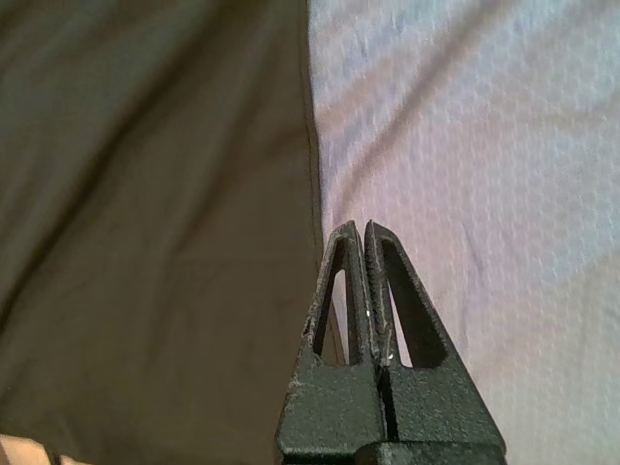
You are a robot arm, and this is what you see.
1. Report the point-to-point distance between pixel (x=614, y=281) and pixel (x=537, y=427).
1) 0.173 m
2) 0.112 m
2
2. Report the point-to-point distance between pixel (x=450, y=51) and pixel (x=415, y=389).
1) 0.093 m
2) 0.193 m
2
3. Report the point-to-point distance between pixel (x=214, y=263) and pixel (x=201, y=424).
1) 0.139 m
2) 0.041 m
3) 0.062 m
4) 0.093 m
1
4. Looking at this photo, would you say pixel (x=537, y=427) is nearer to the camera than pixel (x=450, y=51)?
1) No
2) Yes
1
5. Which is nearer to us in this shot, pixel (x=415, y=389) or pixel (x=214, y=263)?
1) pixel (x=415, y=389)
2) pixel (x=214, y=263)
1
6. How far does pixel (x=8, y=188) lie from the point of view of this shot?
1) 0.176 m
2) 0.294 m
2
